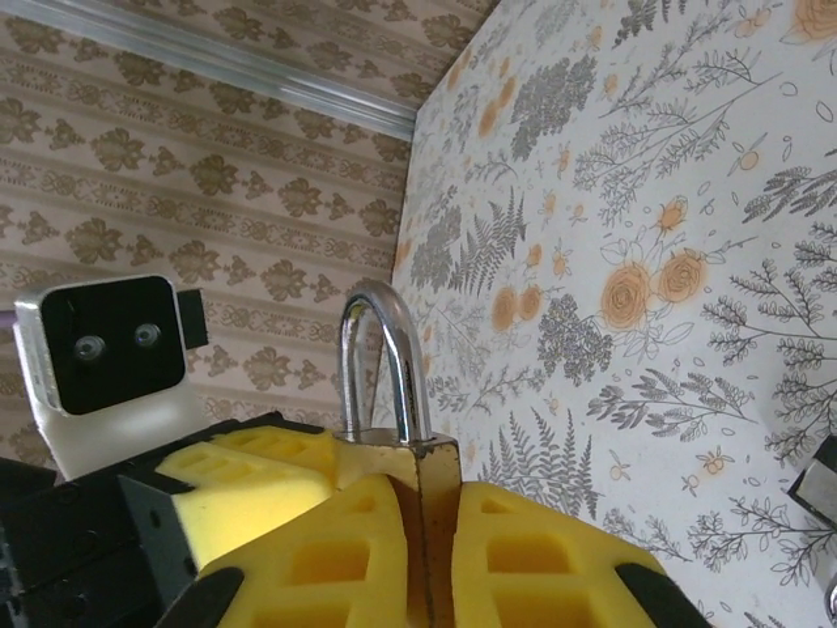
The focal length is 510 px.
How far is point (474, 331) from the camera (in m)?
0.498
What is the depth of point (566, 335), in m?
0.360
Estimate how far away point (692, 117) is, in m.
0.288
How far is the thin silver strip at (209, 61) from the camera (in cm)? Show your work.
Real size ~ 5.5 cm
Edge pixels: (205, 76), (216, 41)
Size in pixels = sqrt((216 - 205)**2 + (76 - 41)**2) = 37 px
Depth = focal length * real size / size in pixels = 510 * 5.5 / 37 = 75.8 cm
